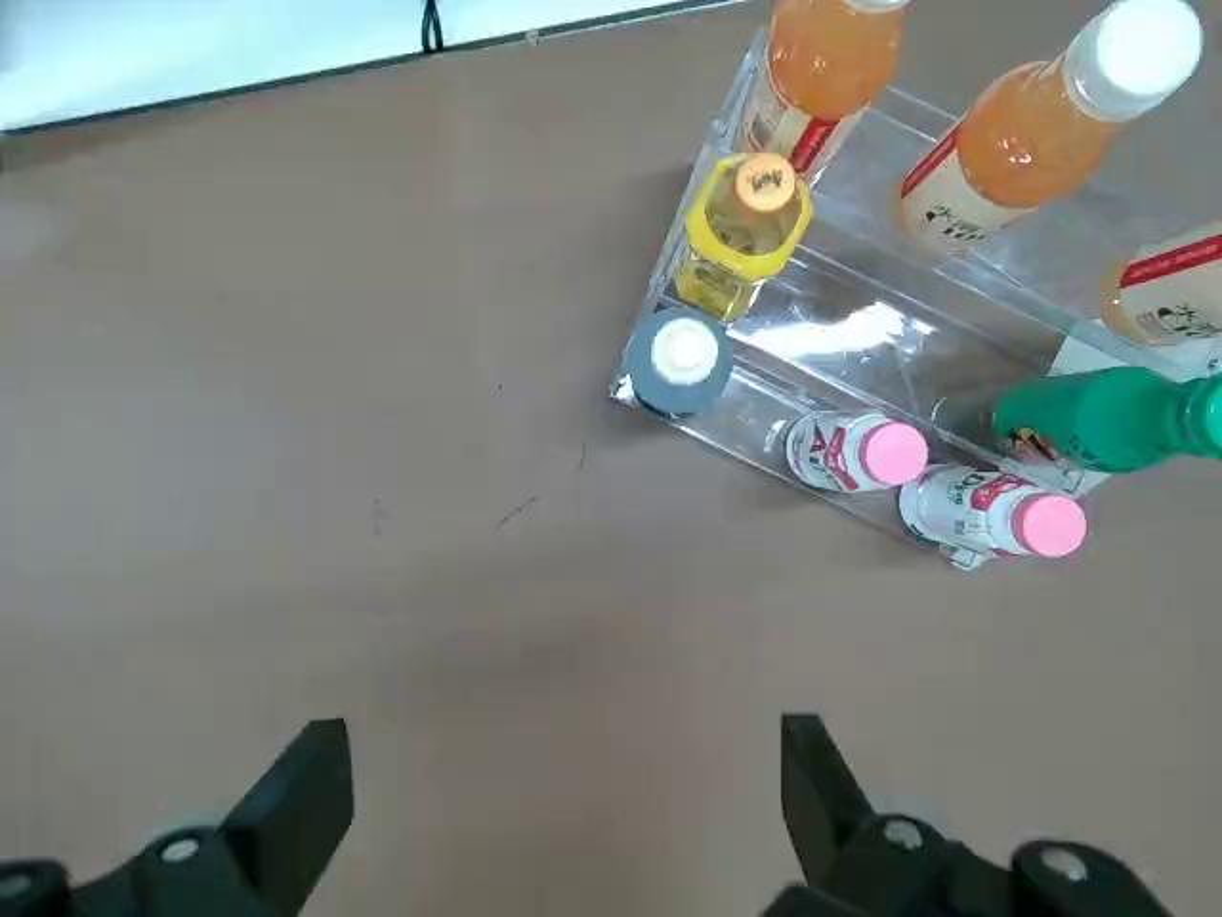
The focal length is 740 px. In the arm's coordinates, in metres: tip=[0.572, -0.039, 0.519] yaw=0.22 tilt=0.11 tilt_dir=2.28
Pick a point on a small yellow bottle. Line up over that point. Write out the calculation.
Small yellow bottle: at (749, 218)
Where the gripper would land: (636, 512)
Gap right in the picture ≈ 0.063 m
Gap up in the picture ≈ 0.169 m
Picture right, in the arm's axes = (cos(yaw), sin(yaw)) = (cos(0.22), sin(0.22)) = (0.976, 0.218)
Picture up, in the arm's axes = (-sin(yaw), cos(yaw)) = (-0.218, 0.976)
Move = gap right · picture right + gap up · picture up = 0.063 · (0.976, 0.218) + 0.169 · (-0.218, 0.976) = (0.025, 0.179) m
Target = tip + move = (0.572, -0.039) + (0.025, 0.179) = (0.597, 0.140) m
Distance to move = √(0.025² + 0.179²) = 0.181 m
Lined up before the move (within 0.02 m)? 0.181 ≥ 0.02, so no
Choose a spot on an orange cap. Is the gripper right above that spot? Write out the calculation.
Orange cap: at (766, 182)
Where the gripper would land: (636, 512)
Gap right in the picture ≈ 0.071 m
Gap up in the picture ≈ 0.183 m
Picture right, in the arm's axes = (cos(yaw), sin(yaw)) = (cos(0.22), sin(0.22)) = (0.976, 0.218)
Picture up, in the arm's axes = (-sin(yaw), cos(yaw)) = (-0.218, 0.976)
Move = gap right · picture right + gap up · picture up = 0.071 · (0.976, 0.218) + 0.183 · (-0.218, 0.976) = (0.029, 0.194) m
Target = tip + move = (0.572, -0.039) + (0.029, 0.194) = (0.601, 0.155) m
Distance to move = √(0.029² + 0.194²) = 0.196 m
Lined up (within 0.02 m)? 0.196 ≥ 0.02, so no
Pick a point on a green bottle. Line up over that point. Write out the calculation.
Green bottle: at (1121, 419)
Where the gripper would land: (636, 512)
Gap right in the picture ≈ 0.284 m
Gap up in the picture ≈ 0.073 m
Picture right, in the arm's axes = (cos(yaw), sin(yaw)) = (cos(0.22), sin(0.22)) = (0.976, 0.218)
Picture up, in the arm's axes = (-sin(yaw), cos(yaw)) = (-0.218, 0.976)
Move = gap right · picture right + gap up · picture up = 0.284 · (0.976, 0.218) + 0.073 · (-0.218, 0.976) = (0.261, 0.133) m
Target = tip + move = (0.572, -0.039) + (0.261, 0.133) = (0.833, 0.094) m
Distance to move = √(0.261² + 0.133²) = 0.293 m
Lined up before the move (within 0.02 m)? 0.293 ≥ 0.02, so no
